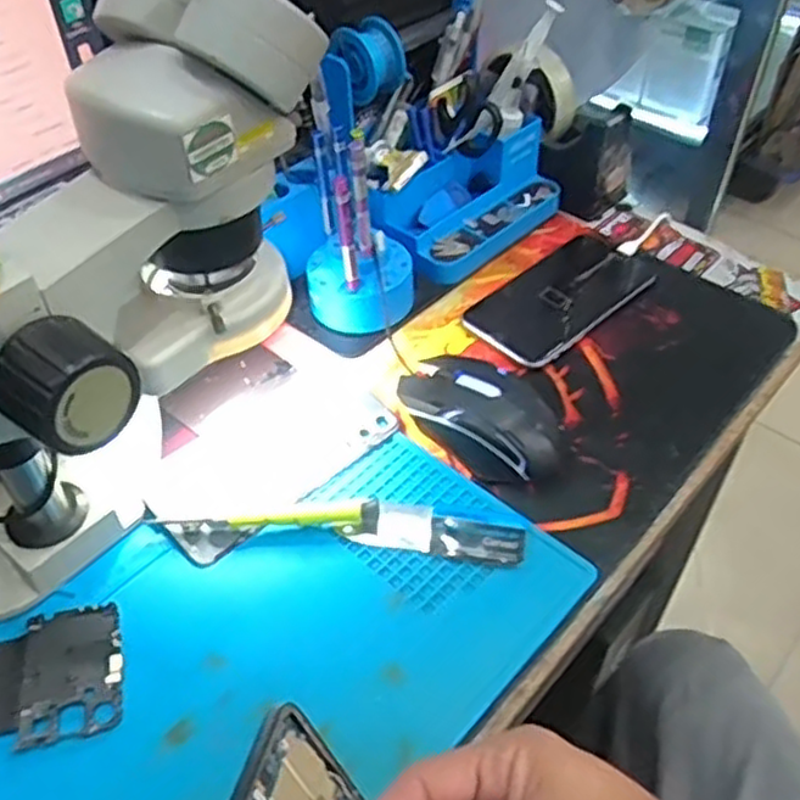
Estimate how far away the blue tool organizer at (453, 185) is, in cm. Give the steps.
Opposite edges: (368, 196), (559, 196)
True span ≈ 15.1 cm
Apparent span = 559 - 368 = 191 px
Focal length ≈ 830 px
Distance = focal length · true span / apparent span = 830 · 15.1 / 191 = 65.6 cm
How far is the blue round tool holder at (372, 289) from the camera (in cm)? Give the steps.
Opposite edges: (305, 284), (414, 284)
True span ≈ 7.8 cm
Apparent span = 414 - 305 = 109 px
Distance = focal length · true span / apparent span = 830 · 7.8 / 109 = 59.4 cm
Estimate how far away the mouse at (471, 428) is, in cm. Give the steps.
Opposite edges: (420, 362), (554, 476)
True span ≈ 11.1 cm
Apparent span = √((554 - 420)² + (476 - 362)²) = 176 px
Distance = focal length · true span / apparent span = 830 · 11.1 / 176 = 52.3 cm
